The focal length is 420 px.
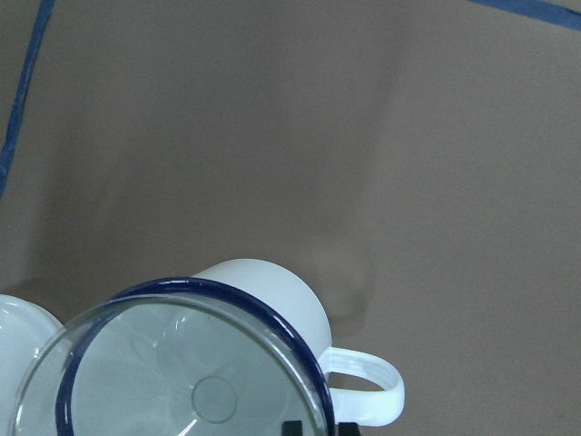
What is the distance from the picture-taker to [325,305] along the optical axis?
25.2 centimetres

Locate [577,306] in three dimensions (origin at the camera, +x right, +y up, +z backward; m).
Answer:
(0.157, -0.047, -0.229)

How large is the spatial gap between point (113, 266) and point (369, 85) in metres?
0.194

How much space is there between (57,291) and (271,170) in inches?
6.51

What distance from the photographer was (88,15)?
265 millimetres

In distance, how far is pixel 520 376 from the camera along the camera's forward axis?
0.237 m

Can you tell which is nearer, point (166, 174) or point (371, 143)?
point (371, 143)

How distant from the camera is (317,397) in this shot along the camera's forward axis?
160 mm

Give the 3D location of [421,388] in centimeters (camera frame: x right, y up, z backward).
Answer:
(7.6, -9.8, -24.6)

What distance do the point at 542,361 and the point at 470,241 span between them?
78 millimetres

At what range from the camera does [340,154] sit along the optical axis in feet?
0.804

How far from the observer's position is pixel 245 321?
162 millimetres

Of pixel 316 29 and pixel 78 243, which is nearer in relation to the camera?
pixel 316 29

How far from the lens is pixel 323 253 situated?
0.821ft

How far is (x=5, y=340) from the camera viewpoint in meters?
0.274

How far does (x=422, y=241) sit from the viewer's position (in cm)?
24.1

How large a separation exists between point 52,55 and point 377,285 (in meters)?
0.251

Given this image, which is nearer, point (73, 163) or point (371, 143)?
point (371, 143)

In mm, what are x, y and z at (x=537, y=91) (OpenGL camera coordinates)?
(133, 69, -226)

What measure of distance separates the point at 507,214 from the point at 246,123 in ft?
0.517
